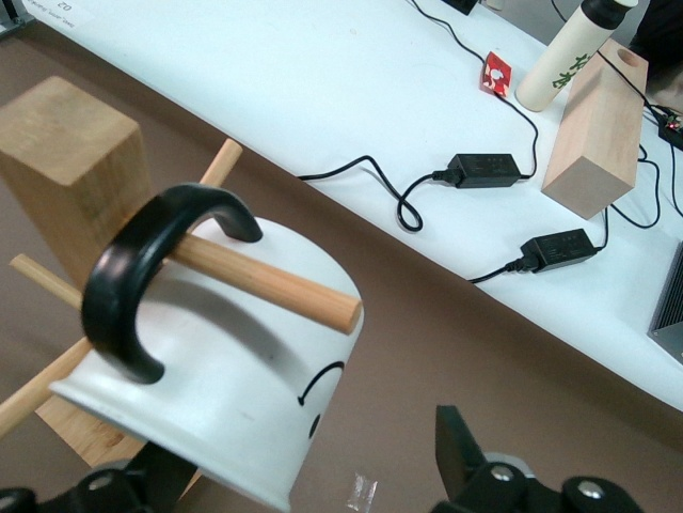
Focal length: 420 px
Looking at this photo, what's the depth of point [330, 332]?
15.4 cm

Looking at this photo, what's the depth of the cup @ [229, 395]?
12.5 cm

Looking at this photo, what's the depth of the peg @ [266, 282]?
10.7 cm

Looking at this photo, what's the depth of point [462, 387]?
47.1 cm

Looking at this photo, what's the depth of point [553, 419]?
48.7 cm

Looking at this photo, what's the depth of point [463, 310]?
52.0 cm

